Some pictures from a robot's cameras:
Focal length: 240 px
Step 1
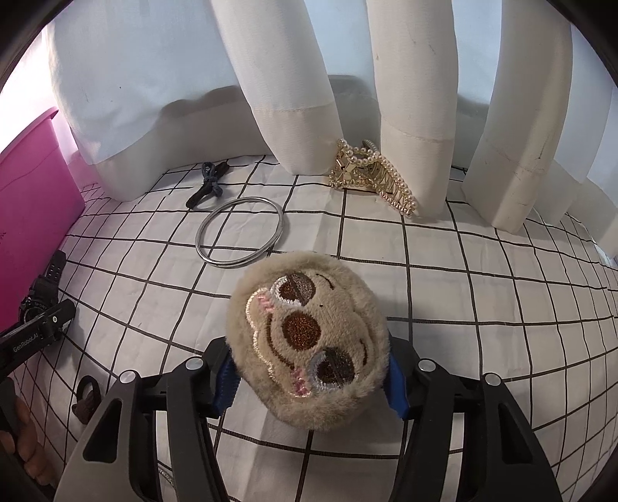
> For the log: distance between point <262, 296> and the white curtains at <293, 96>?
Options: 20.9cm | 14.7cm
14.7cm
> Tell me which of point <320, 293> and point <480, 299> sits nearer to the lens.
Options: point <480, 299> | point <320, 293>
point <320, 293>
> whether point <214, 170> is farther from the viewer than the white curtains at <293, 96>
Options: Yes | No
Yes
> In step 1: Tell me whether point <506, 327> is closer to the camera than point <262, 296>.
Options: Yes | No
No
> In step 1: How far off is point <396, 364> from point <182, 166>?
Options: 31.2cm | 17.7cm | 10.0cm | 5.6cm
31.2cm
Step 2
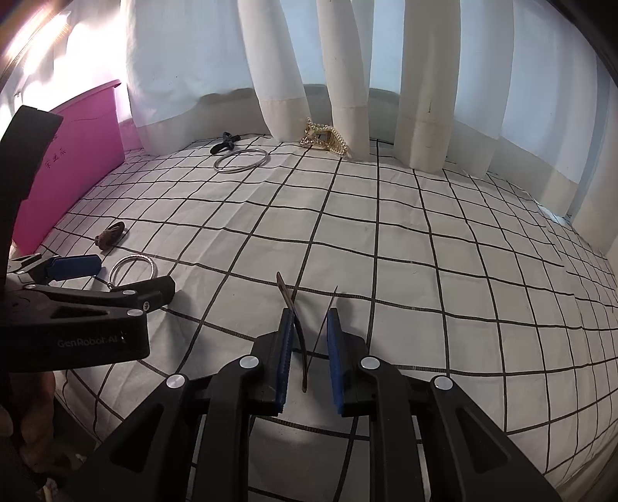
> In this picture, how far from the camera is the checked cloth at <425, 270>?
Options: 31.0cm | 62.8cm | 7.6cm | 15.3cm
15.3cm
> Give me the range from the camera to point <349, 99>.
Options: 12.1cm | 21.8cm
21.8cm
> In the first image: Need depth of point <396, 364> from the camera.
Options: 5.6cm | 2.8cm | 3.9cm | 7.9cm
7.9cm
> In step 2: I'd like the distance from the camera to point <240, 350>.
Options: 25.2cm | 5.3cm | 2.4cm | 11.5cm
11.5cm
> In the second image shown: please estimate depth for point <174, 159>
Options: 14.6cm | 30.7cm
30.7cm
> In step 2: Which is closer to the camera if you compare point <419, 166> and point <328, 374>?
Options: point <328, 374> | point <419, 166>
point <328, 374>
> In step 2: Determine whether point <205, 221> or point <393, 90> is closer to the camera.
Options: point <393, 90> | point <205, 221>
point <205, 221>
